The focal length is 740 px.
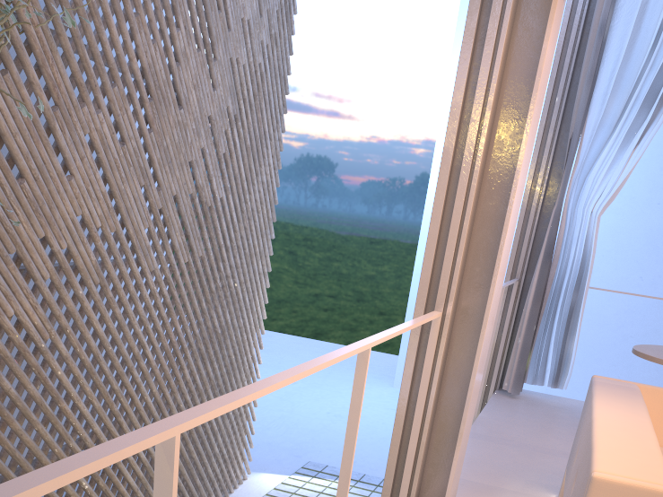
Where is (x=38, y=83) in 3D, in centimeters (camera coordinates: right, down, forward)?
(-96, -50, 276)

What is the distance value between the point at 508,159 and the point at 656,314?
8132mm

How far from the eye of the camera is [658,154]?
9.07 m

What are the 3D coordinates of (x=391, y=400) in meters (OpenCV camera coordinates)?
(0.75, 1.79, 9.19)

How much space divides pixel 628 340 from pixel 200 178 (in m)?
6.58

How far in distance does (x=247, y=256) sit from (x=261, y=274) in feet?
1.25

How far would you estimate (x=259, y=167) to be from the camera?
17.2 feet

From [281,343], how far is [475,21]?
1079cm

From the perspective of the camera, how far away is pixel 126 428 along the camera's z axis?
351cm

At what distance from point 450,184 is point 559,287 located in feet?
6.14

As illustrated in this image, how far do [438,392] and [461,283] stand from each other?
0.24 metres

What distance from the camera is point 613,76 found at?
337 centimetres

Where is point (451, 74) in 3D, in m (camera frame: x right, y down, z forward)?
(1.36, -1.82, 9.80)

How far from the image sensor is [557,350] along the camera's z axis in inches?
132

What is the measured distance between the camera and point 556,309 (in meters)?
3.38

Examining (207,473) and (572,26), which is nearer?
(572,26)

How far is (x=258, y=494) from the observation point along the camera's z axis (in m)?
5.38

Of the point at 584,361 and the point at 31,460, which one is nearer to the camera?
the point at 31,460

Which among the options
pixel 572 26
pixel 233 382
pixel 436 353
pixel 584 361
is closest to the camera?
pixel 436 353

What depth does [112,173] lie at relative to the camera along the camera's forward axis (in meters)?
3.31

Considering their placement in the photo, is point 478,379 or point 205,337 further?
point 205,337

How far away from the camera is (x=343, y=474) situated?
110cm

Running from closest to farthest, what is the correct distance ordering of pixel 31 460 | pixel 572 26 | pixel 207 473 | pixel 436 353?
pixel 436 353 → pixel 31 460 → pixel 572 26 → pixel 207 473
